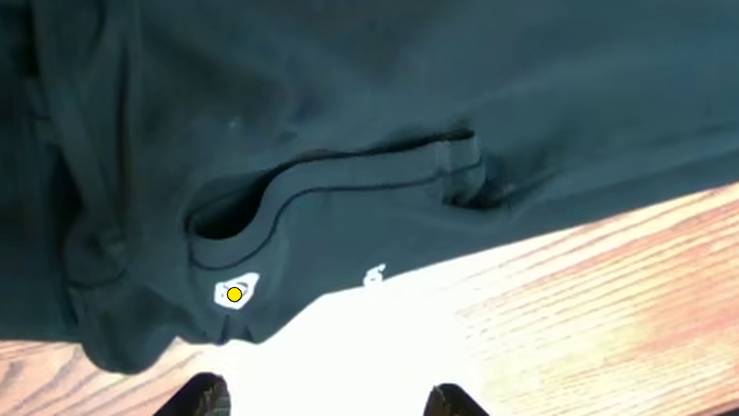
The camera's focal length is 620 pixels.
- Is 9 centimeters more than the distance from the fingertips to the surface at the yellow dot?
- no
